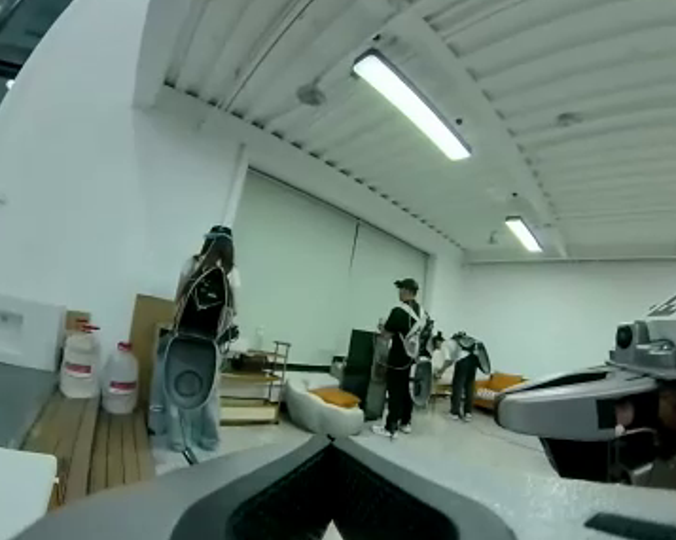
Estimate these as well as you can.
- pixel column 504, row 112 depth estimate: 6.7 ft
- camera depth of pixel column 517, row 213: 11.7 ft
- pixel column 540, row 188 depth: 9.4 ft
